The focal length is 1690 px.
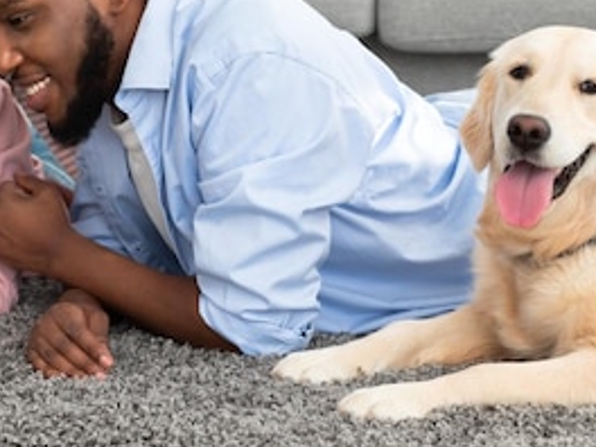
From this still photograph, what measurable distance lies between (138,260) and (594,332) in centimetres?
65

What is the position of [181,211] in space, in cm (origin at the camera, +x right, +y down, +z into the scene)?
(-14, -2, 208)

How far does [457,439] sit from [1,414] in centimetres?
46

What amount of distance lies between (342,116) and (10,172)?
0.53 metres

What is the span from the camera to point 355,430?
1.69 metres

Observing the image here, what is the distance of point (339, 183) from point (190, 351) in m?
0.27

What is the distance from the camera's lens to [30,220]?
2.13 meters

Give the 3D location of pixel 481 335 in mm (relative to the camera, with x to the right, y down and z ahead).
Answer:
(220, 133, 2043)

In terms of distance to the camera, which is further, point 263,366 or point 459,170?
point 459,170

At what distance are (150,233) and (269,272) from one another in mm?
293

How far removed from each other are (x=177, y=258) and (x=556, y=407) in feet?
2.02

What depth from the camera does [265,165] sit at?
196 cm

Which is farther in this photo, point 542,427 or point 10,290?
point 10,290

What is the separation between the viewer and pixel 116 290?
2.08m

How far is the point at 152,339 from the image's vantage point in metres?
2.07

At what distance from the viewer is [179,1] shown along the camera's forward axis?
2057 millimetres

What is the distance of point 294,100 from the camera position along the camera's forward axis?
6.54 feet

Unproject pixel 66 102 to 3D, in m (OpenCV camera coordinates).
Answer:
(-0.28, -0.15, 2.03)

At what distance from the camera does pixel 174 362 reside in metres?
1.98

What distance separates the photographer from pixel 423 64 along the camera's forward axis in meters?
3.50
